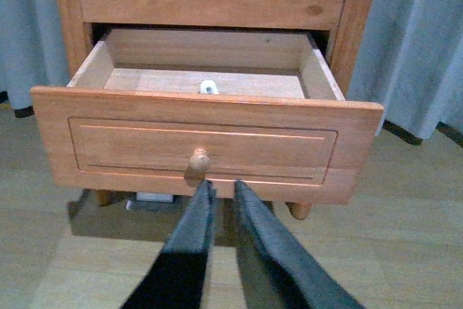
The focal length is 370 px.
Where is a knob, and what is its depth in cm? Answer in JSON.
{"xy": [200, 161], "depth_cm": 41.4}
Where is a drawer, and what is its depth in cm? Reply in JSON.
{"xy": [132, 125], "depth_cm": 41.5}
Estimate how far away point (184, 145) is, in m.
0.42
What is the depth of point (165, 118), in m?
0.41
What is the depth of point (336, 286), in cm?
6.5
